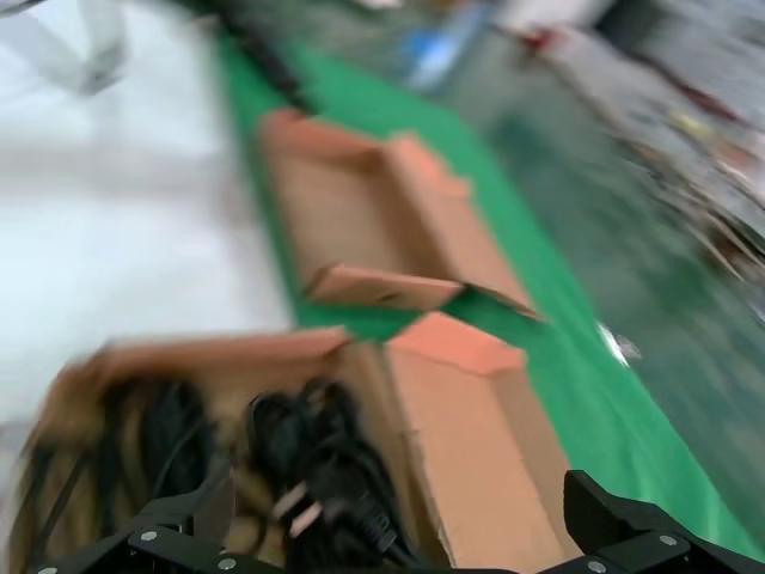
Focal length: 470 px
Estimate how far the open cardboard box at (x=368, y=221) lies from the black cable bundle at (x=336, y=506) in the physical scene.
39.6 cm

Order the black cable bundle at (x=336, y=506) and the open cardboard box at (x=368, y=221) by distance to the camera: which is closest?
The black cable bundle

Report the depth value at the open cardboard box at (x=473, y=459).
41.5 cm

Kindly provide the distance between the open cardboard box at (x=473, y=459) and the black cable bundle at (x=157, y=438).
26.2 cm

